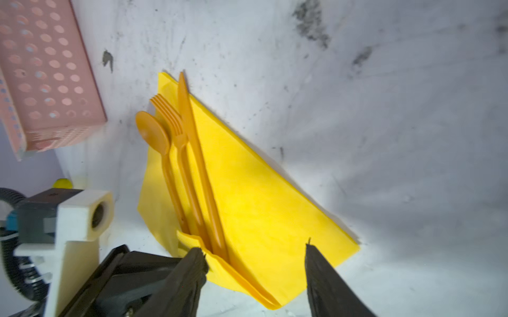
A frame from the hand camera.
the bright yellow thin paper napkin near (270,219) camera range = 5.3 inches
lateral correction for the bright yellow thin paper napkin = Right
